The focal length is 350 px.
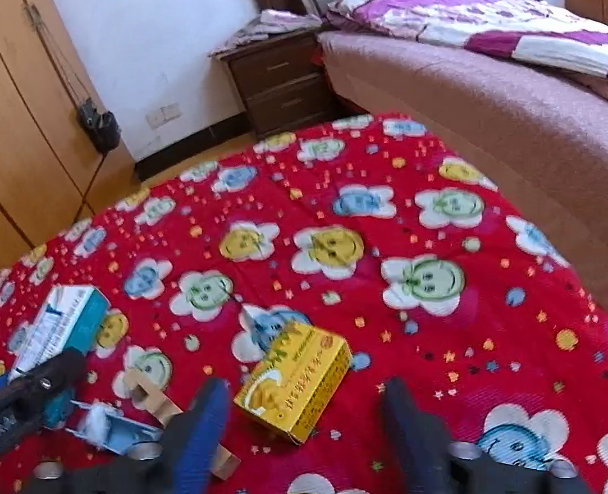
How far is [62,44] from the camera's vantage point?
3.525ft

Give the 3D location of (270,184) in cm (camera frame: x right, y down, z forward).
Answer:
(-2.4, -4.6, 25.2)

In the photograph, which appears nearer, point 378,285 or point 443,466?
point 443,466

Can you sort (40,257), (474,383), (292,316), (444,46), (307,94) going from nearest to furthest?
(474,383), (292,316), (40,257), (444,46), (307,94)

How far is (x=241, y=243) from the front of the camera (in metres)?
0.209

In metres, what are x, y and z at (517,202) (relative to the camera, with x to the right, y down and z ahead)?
(0.480, -0.115, 0.679)

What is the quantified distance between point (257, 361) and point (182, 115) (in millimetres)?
1843

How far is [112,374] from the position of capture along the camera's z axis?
162mm

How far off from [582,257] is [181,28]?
1.842 metres

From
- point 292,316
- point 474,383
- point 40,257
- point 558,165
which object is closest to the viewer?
point 474,383

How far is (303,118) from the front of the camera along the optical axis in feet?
5.158

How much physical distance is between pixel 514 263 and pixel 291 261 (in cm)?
11.4

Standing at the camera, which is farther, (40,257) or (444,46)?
(444,46)

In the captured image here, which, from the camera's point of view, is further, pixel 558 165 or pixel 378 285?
pixel 558 165

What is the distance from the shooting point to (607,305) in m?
0.471

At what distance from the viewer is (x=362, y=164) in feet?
0.790

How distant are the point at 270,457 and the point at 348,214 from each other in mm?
138

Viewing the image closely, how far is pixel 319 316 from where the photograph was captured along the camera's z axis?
154mm

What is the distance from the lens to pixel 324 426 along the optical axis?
11.5 cm

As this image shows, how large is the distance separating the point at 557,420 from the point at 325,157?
228mm

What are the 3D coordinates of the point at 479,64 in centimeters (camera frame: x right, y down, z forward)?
(43.9, -48.2, 71.8)

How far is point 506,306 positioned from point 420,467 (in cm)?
9.0

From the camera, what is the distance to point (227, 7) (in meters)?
1.434
